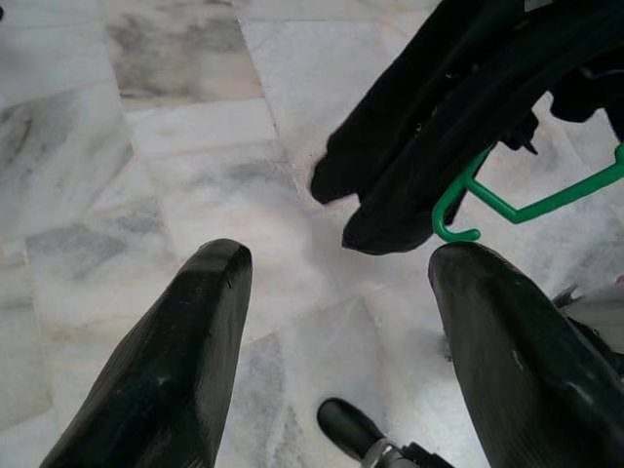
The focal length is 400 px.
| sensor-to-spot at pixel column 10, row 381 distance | 0.660 meters |
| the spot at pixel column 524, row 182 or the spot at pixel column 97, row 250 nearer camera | The spot at pixel column 97, row 250 |
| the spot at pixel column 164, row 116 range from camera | 0.845 meters |
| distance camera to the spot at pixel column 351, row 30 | 0.944 meters |
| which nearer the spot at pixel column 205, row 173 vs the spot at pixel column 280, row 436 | The spot at pixel column 280, row 436 |
